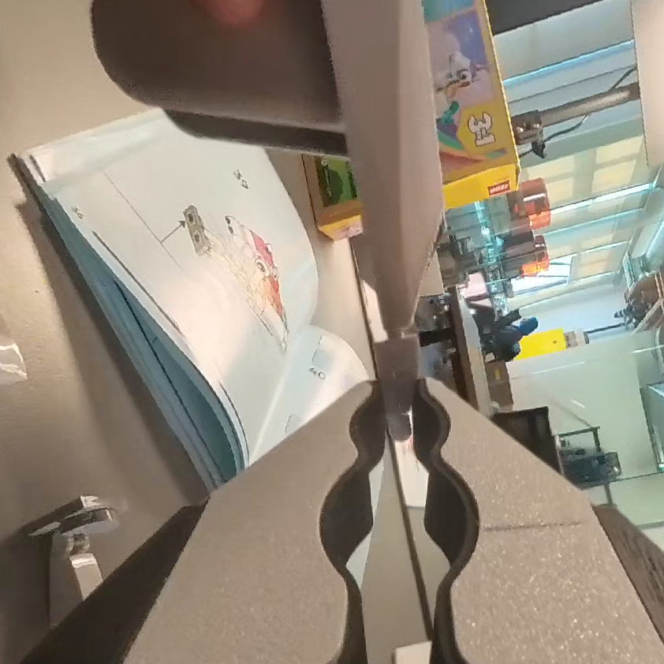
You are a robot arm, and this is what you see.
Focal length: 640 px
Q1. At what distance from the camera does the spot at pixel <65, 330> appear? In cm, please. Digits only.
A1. 18.8

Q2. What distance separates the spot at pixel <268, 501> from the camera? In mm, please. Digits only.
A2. 96

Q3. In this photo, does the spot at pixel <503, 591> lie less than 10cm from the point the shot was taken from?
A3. yes

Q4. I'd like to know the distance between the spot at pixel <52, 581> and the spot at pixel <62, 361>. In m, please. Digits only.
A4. 0.060

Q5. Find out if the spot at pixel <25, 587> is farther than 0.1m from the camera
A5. yes

